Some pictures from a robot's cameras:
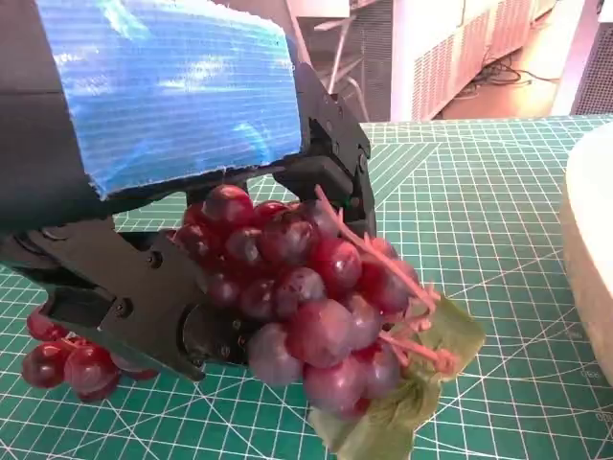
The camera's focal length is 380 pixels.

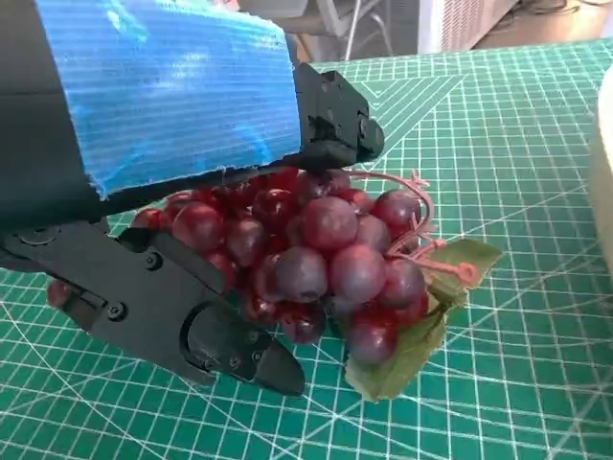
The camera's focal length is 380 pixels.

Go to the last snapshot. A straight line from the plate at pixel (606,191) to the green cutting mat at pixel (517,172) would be 8.2 centimeters long.
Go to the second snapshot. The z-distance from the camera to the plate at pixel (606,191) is 11.6 centimeters.
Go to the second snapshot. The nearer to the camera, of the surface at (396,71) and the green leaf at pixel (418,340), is the green leaf at pixel (418,340).
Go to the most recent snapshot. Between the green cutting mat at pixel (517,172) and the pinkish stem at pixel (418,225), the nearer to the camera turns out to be the pinkish stem.
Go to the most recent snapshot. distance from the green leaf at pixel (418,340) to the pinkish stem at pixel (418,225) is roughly 4.1 centimeters
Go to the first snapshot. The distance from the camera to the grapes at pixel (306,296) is 10.6 centimeters.
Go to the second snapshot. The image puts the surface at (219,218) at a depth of 13.1 centimeters.
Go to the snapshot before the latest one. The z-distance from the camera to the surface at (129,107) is 5.6 centimeters.
